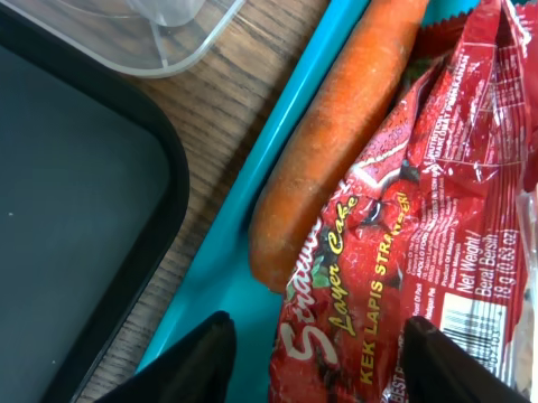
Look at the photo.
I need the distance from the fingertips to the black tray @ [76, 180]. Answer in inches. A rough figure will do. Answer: 3 inches
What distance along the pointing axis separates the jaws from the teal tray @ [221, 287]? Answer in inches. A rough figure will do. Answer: 1 inch
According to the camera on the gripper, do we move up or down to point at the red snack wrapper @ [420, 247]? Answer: up
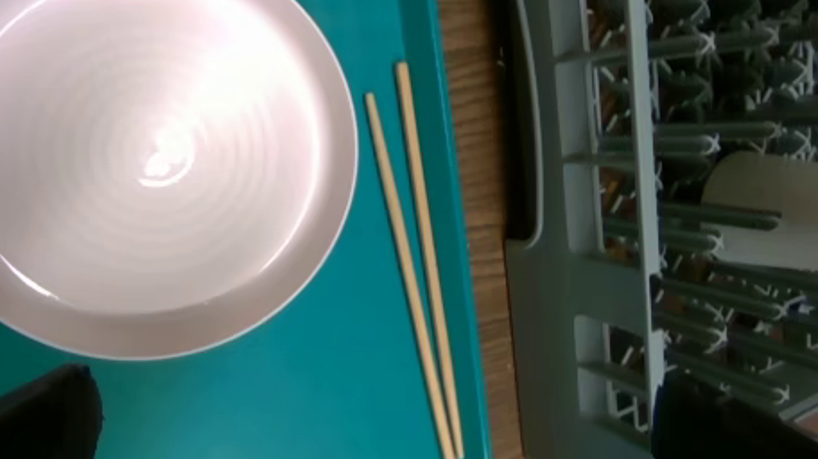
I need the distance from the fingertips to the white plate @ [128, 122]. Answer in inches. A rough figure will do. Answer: 8 inches
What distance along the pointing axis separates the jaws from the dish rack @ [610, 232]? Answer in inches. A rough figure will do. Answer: 7 inches
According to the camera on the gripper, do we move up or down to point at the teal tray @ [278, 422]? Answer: down
